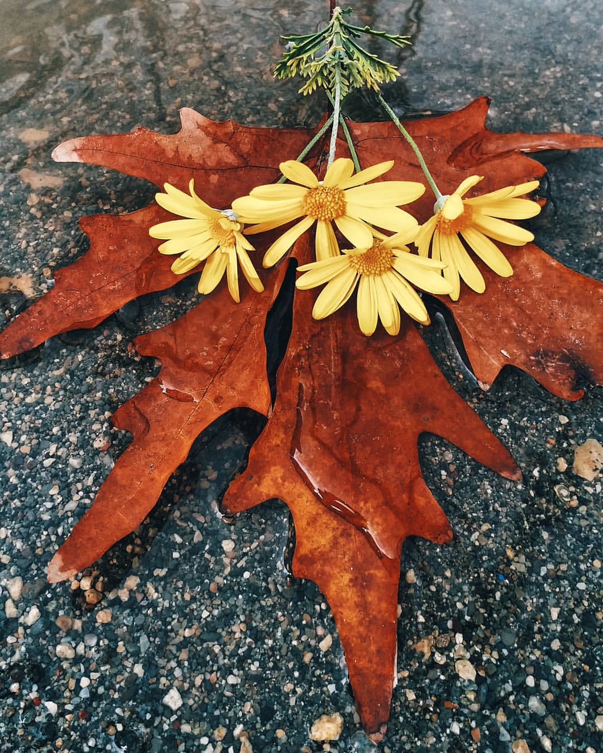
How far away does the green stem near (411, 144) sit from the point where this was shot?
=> Around 25.2 centimetres
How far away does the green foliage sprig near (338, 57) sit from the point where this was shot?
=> Around 26.9 centimetres
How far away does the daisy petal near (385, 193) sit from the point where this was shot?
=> Around 23.1 centimetres
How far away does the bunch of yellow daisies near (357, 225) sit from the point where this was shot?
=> Around 23.3 centimetres
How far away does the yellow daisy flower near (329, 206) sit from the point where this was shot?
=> Around 23.5 centimetres
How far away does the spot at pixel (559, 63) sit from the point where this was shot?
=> Around 34.8 centimetres
